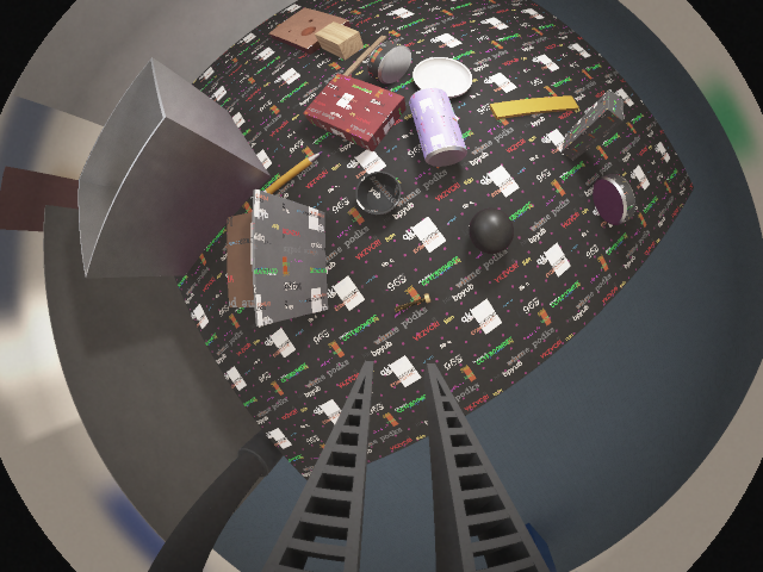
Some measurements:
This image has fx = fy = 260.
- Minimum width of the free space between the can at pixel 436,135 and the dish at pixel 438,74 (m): 0.012
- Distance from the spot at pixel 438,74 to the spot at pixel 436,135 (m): 0.193
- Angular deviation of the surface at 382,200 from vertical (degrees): 90
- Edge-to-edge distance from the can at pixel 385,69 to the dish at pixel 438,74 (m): 0.011
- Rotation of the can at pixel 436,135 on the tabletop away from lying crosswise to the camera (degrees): 80
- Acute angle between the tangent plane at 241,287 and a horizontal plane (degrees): 0
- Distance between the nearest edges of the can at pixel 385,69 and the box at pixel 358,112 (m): 0.017
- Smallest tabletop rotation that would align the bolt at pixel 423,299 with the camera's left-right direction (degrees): 21
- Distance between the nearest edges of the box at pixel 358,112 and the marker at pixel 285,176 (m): 0.041
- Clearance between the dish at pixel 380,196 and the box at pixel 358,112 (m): 0.050
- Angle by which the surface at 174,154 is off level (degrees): 90
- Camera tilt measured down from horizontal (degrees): 81
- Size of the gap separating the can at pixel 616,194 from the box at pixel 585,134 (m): 0.050
